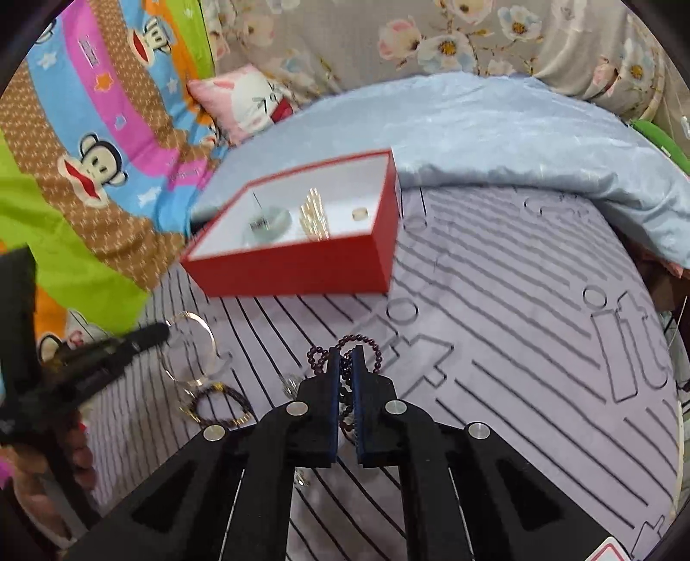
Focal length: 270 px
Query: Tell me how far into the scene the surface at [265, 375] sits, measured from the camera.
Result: 8.3 in
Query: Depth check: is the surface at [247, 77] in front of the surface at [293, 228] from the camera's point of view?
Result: No
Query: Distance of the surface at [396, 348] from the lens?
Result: 7.6 in
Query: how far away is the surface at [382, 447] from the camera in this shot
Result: 2.4 in
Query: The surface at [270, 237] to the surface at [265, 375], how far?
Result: 7.7 in
